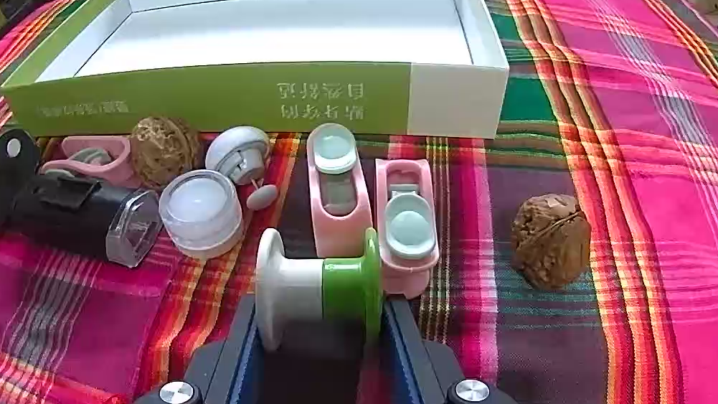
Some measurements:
- When the white jar is dragged toward the photo's centre, which side of it leads, left or right?
Options: left | right
- right
- Looking at this photo, which side of the white jar holds the black sharpener, right or left?
Options: right | left
- left
- In photo terms, if a rope tied to the black sharpener is pulled rightwards, does the black sharpener move toward the centre or away from the centre?
Options: toward the centre | away from the centre
- toward the centre
